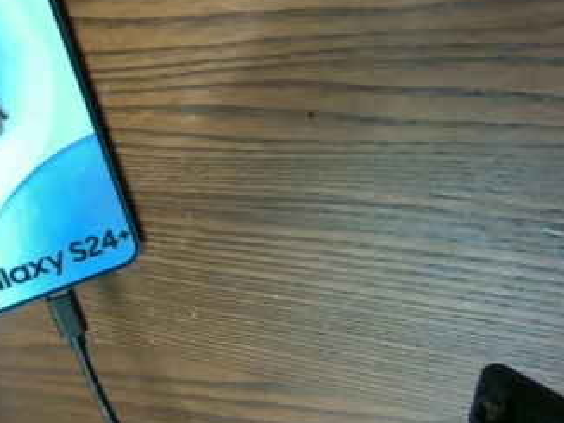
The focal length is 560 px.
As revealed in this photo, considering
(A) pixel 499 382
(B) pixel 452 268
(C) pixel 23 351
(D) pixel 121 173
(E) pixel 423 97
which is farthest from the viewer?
(C) pixel 23 351

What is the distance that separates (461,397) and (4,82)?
0.660 ft

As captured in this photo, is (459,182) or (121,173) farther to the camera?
(121,173)

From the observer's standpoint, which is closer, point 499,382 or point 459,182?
point 499,382

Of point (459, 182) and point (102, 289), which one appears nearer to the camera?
point (459, 182)

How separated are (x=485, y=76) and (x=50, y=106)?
145 mm

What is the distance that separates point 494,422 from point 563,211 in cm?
9.1

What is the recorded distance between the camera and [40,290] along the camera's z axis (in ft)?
0.747

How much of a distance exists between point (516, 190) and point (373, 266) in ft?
0.172

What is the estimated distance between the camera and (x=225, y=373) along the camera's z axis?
0.831 feet

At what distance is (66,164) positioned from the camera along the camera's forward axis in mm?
207

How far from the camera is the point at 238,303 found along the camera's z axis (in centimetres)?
22.9

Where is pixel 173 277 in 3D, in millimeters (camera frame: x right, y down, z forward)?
(-46, 28, 235)

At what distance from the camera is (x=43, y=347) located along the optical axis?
0.975ft

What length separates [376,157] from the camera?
0.178 meters

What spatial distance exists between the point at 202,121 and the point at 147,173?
35 mm

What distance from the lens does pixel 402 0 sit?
153 millimetres

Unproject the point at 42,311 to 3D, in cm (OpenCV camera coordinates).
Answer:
(-12.5, 5.3, 28.1)

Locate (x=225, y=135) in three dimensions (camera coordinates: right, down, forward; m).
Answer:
(-0.020, -0.026, 0.192)

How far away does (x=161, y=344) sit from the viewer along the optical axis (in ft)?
0.852

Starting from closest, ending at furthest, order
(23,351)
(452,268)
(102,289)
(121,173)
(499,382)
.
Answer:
(499,382) < (452,268) < (121,173) < (102,289) < (23,351)

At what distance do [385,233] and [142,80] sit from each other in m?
0.098

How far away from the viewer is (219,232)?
0.214m
